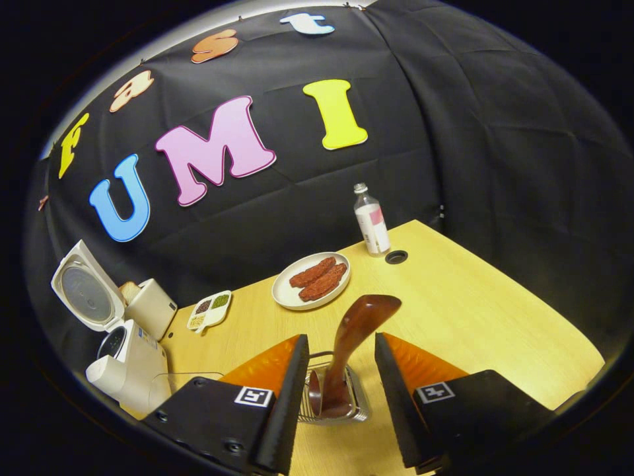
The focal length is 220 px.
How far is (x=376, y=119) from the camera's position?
587 millimetres

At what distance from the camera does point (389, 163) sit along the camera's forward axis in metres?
0.651

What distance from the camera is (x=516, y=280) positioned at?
495 mm

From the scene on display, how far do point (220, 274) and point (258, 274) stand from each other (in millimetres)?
146

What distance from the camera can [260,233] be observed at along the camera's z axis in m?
0.675

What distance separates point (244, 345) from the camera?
1.211 ft

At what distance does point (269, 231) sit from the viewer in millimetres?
677

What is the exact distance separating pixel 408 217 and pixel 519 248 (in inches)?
17.57

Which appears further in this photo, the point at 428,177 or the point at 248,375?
the point at 428,177

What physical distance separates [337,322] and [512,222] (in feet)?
2.129

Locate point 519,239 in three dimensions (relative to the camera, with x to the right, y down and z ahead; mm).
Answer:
(658, 1, 455)

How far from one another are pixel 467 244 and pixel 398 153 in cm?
48.4

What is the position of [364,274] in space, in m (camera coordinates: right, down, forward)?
(0.103, 0.091, 0.449)

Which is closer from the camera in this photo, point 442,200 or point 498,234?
point 498,234

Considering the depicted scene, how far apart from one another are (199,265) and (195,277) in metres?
0.069

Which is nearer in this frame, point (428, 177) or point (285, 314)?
point (285, 314)

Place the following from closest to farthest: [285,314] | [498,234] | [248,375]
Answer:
[248,375] < [285,314] < [498,234]

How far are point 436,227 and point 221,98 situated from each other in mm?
975

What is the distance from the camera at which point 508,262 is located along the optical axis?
517mm

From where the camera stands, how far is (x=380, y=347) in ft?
0.388

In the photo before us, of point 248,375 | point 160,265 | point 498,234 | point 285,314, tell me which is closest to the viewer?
point 248,375

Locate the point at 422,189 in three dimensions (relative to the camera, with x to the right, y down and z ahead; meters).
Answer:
(0.393, -0.210, 0.704)

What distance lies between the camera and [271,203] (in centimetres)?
64.7
